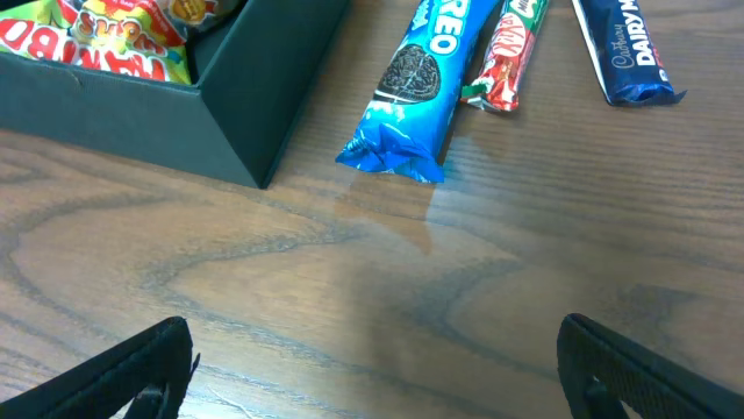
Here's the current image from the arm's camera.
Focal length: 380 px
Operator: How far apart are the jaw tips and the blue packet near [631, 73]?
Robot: Approximately 21.9 cm
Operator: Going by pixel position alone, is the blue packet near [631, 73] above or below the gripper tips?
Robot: Above
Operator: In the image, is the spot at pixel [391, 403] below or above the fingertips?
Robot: Below
